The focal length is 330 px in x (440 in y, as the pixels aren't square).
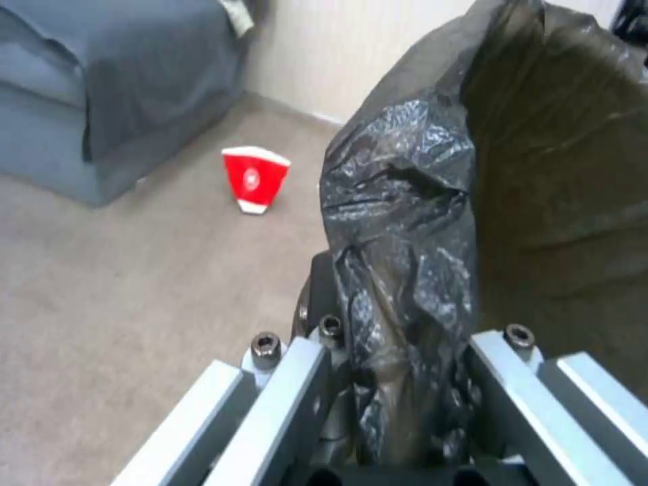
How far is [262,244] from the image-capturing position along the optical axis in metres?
0.72

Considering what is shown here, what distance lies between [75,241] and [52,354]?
0.20 meters

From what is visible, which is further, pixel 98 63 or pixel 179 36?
pixel 179 36

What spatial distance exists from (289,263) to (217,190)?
0.26m

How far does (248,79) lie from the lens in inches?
49.91

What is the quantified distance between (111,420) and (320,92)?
106.2 centimetres

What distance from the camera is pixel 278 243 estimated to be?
0.73 m

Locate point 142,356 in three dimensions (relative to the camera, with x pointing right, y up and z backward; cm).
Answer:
(-26.6, -12.2, -48.6)

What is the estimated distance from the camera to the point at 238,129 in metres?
1.07

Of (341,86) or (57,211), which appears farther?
(341,86)

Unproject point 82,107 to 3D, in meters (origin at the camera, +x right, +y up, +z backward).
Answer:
(-0.404, 0.175, -0.552)

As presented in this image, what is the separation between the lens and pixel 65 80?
52.8cm

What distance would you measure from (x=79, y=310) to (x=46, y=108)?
285mm

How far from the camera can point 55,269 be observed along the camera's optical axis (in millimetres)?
552

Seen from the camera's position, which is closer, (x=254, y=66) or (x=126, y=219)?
(x=126, y=219)

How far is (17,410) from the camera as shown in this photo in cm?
40.2

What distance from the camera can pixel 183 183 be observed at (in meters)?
0.81

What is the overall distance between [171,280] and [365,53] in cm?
91.3

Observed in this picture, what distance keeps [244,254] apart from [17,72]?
432 mm

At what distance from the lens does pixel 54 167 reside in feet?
2.08

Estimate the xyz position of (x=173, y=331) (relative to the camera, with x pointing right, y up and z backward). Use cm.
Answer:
(-24.0, -10.1, -52.8)

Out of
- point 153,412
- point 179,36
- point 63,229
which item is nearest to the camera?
point 153,412

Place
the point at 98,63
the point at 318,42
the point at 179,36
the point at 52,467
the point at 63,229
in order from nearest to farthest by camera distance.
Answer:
the point at 52,467
the point at 98,63
the point at 63,229
the point at 179,36
the point at 318,42
